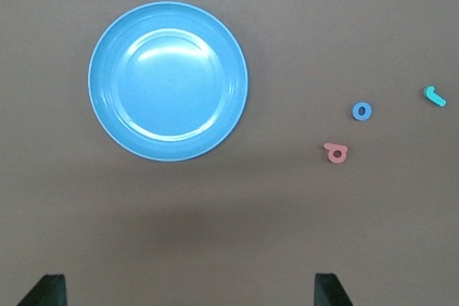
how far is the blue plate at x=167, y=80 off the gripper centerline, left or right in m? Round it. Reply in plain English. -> The sideways correction needed to align the end effector with the blue plate is 0.06 m to the left.
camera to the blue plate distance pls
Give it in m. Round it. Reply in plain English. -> From the lens, the blue plate is about 0.54 m away.
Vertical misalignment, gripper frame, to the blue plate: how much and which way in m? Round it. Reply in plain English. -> Measured in the wrist cam image, the blue plate's vertical distance from the end effector's aim line is 0.08 m up.
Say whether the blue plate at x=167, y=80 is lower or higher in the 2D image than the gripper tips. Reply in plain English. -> The blue plate at x=167, y=80 is higher in the 2D image.
